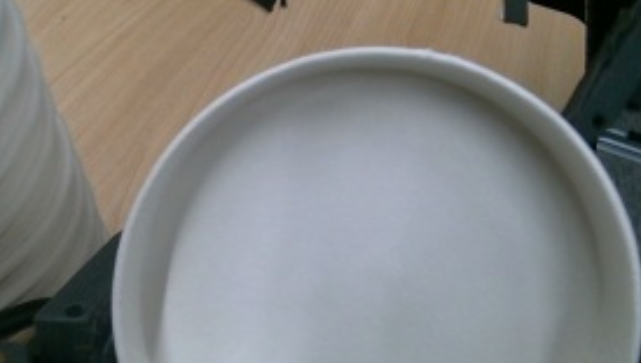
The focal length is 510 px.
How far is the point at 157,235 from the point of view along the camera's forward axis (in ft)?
0.23

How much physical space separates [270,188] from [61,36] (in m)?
0.36

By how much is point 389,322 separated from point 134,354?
0.117 ft

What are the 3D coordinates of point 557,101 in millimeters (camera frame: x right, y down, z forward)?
(175, -58, 386)

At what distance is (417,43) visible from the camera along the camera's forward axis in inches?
16.12

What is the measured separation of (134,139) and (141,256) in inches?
10.71

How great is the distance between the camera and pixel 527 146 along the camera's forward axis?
0.07m

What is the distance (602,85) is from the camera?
4.71 inches

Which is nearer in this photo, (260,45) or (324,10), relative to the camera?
(260,45)

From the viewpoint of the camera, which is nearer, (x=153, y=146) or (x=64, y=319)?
(x=64, y=319)

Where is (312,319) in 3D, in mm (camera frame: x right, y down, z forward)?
(-1, 20, 71)

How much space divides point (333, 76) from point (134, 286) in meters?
0.04

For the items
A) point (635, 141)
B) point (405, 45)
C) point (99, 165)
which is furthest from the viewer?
point (635, 141)

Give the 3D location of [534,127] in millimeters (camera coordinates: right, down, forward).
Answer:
(29, -7, 70)

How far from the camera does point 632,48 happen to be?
0.12 m

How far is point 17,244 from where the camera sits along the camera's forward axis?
0.12m

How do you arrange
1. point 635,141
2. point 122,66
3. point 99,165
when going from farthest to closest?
point 635,141
point 122,66
point 99,165

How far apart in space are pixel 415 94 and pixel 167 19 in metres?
0.37

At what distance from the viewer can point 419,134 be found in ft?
0.23

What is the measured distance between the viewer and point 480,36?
0.42m

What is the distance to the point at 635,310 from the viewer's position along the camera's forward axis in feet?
0.22

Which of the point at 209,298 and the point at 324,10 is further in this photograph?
the point at 324,10

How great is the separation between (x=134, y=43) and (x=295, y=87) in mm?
344
